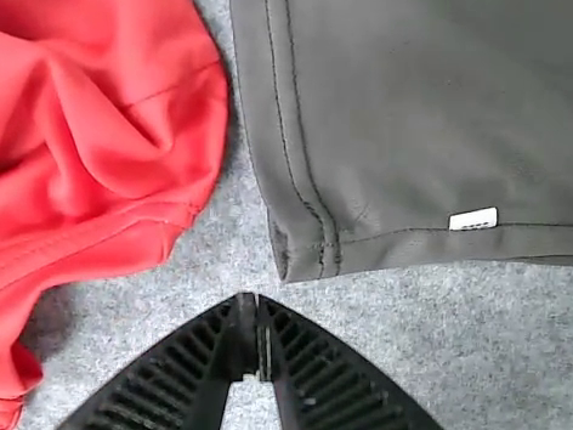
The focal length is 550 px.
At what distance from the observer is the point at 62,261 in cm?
19.4

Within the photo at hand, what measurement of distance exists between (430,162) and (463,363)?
0.271 feet

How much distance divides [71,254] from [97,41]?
74 mm

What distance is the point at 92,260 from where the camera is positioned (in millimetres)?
195

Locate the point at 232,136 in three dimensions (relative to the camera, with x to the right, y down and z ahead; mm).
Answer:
(-20, -29, 202)

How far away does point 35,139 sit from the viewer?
18.7 centimetres

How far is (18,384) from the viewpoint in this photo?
0.204 metres

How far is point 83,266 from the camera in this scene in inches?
7.66

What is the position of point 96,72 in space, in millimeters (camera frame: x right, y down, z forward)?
(-61, -46, 177)

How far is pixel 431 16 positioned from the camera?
0.631 ft

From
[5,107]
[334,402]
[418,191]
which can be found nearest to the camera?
[334,402]

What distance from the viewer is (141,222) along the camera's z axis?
19.6 centimetres

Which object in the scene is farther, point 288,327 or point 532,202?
point 532,202

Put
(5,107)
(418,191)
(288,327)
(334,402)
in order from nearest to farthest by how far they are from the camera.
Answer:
(334,402) → (288,327) → (5,107) → (418,191)

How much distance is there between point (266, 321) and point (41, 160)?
111 mm

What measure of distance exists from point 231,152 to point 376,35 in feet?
0.216

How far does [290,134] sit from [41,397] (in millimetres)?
147

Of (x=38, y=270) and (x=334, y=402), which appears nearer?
(x=334, y=402)

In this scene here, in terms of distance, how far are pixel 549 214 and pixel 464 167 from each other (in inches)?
1.45

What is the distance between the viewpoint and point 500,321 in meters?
0.217

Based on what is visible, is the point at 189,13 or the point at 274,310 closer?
the point at 274,310

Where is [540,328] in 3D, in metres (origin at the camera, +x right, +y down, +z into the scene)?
(0.099, 0.044, 0.217)

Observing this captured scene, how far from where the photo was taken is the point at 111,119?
178 millimetres
